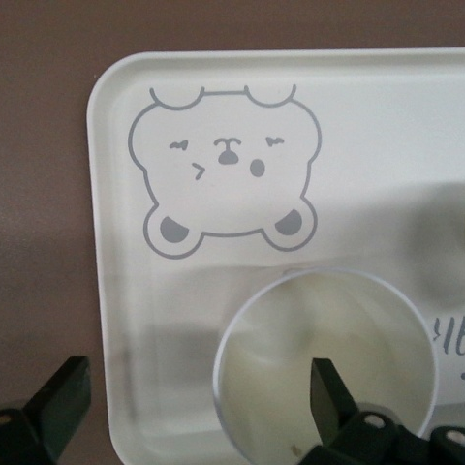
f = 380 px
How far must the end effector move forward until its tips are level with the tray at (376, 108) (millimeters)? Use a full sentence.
To be level with the tray at (376, 108), the gripper must still advance 55 mm.
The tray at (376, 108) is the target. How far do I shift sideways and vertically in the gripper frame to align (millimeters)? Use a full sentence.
In the gripper's own frame, pointing the fingers straight at the tray at (376, 108) calls for a shift of 95 mm right and 130 mm up.
